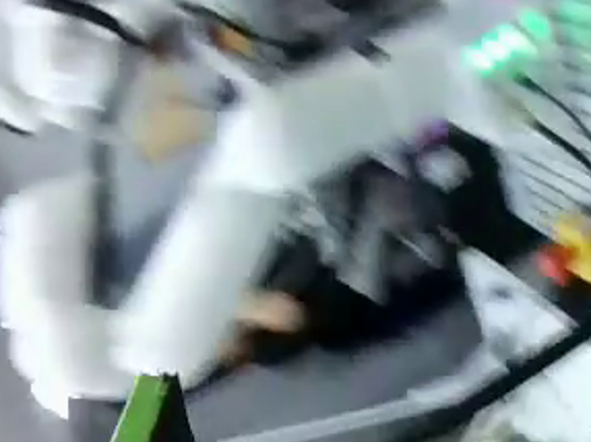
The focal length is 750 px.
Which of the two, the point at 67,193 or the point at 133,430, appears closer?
the point at 133,430

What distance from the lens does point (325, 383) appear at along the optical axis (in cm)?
363.3

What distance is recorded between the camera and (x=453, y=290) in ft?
10.073

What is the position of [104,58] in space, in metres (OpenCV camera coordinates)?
(-0.256, -0.213, 0.964)

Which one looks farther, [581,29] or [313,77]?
[313,77]

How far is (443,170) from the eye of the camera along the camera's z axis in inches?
90.53

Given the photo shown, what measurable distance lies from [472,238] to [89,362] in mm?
1697

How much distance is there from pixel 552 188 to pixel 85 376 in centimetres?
65.6

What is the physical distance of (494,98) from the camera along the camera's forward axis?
2.843 ft

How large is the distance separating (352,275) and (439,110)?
1958 millimetres

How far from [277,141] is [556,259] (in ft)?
1.276

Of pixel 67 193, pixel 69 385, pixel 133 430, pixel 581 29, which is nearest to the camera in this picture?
pixel 133 430

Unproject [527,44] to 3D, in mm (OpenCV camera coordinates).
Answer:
(272, -207, 837)

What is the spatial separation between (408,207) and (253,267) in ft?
6.606

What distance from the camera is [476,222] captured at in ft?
7.688

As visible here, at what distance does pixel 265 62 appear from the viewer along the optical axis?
8.030 ft

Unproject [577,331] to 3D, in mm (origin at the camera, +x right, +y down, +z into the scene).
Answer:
(233, 94, 591)

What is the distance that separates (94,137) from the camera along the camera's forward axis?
99.6 centimetres

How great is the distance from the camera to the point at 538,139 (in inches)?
37.54

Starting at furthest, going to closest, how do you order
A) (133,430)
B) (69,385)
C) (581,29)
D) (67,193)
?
(67,193) → (69,385) → (581,29) → (133,430)

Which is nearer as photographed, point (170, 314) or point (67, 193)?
point (170, 314)

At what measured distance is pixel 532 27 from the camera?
0.819 m

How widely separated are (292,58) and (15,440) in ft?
8.310
